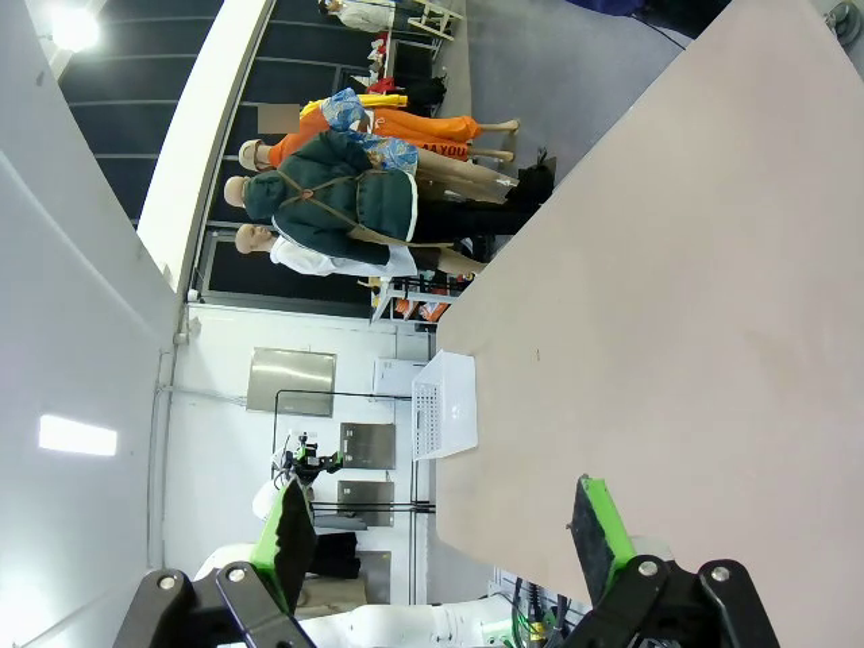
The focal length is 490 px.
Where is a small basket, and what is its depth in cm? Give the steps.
Location: (442, 388)
Opposite edges: (441, 351), (445, 455)
Span in pixels = √((445 - 441)² + (455 - 351)²) = 104 px
Physical span ≈ 23.8 cm
Distance = focal length · physical span / span in pixels = 490 · 23.8 / 104 = 112.1 cm
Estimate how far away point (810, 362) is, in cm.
29.4
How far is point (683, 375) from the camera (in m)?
0.438
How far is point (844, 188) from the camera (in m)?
0.259
